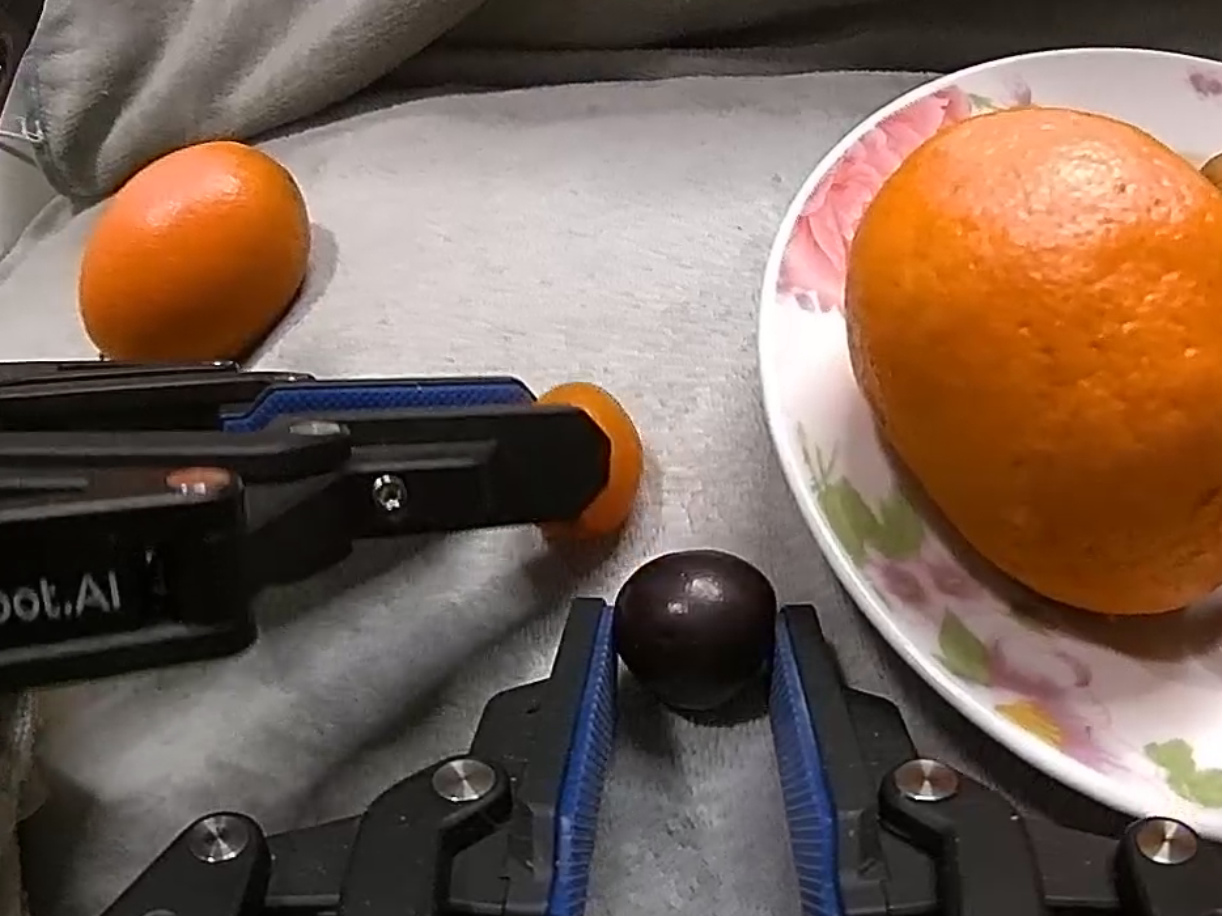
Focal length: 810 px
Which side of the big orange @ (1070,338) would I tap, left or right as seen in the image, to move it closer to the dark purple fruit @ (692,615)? Right
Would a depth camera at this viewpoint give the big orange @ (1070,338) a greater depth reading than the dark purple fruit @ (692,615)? No
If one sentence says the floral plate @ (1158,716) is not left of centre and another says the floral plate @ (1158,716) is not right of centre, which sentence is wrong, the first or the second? The second
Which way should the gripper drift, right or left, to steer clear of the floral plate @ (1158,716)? Left
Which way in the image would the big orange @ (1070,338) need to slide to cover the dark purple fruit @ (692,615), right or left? Left
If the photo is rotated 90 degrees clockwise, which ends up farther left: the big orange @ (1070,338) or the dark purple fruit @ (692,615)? The dark purple fruit
